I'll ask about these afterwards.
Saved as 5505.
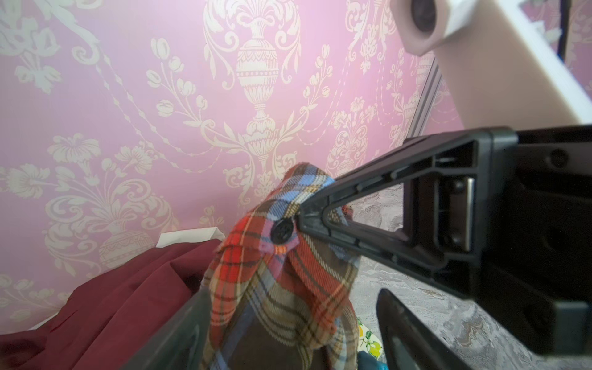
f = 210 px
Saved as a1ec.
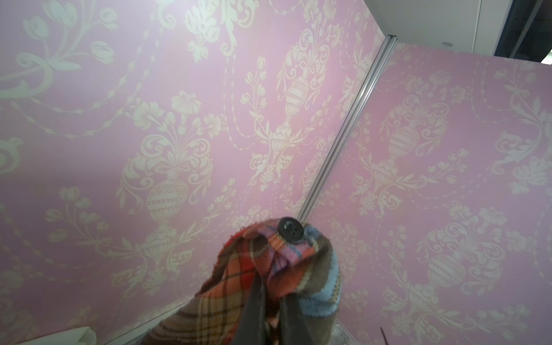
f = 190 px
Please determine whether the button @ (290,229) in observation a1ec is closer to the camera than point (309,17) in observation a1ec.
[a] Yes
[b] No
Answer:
[a] Yes
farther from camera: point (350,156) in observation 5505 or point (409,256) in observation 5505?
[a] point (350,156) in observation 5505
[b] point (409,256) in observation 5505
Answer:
[a] point (350,156) in observation 5505
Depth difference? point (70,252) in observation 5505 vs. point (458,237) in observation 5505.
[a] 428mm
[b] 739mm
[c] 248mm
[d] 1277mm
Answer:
[c] 248mm
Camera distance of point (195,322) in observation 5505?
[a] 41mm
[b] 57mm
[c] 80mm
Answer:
[c] 80mm
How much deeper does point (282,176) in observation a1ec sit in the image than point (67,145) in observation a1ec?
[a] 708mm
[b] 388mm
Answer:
[b] 388mm
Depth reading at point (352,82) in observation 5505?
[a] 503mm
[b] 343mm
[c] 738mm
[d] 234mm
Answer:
[a] 503mm
